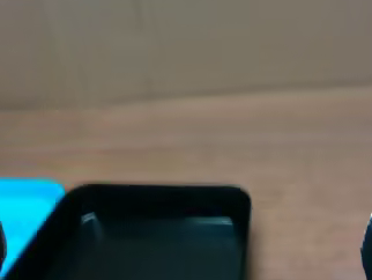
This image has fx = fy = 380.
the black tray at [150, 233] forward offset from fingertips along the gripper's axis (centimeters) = 20.2
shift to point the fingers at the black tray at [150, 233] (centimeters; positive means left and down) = (+3.1, +20.2)
